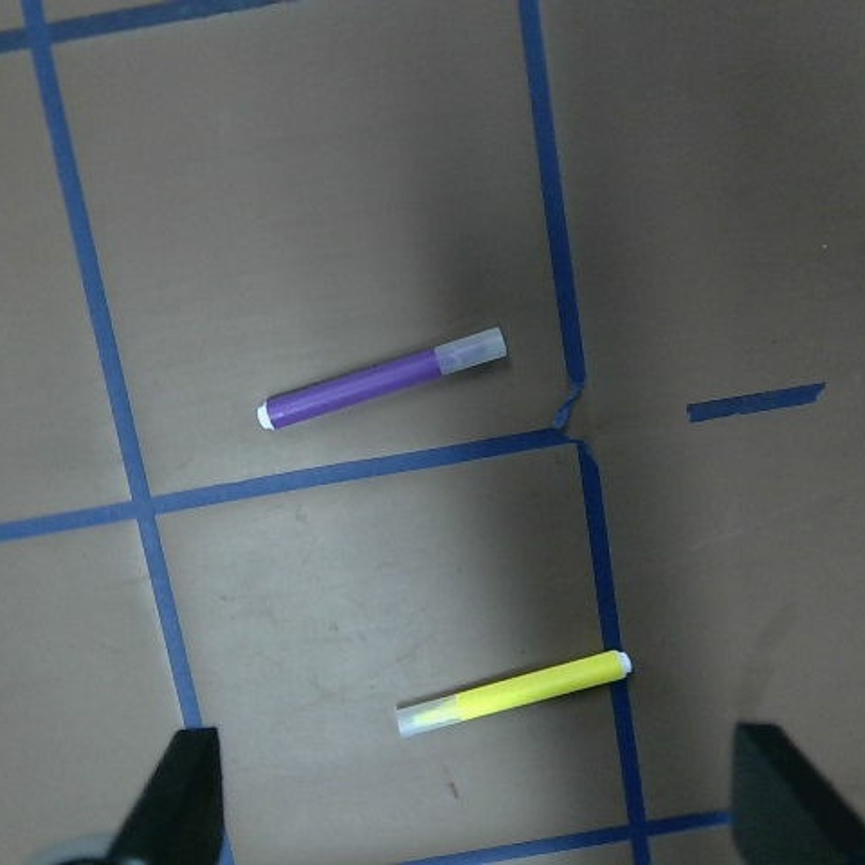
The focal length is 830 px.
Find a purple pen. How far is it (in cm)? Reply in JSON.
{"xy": [420, 368], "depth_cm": 43.0}
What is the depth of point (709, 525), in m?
0.455
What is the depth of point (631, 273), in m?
0.432
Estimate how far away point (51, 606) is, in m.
0.456
